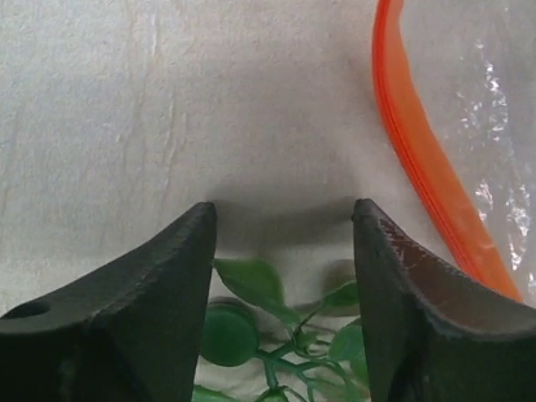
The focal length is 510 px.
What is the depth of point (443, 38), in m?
0.138
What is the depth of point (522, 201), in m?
0.158
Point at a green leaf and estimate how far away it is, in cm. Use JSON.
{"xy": [251, 280], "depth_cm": 15.8}
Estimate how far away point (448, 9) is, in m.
0.136
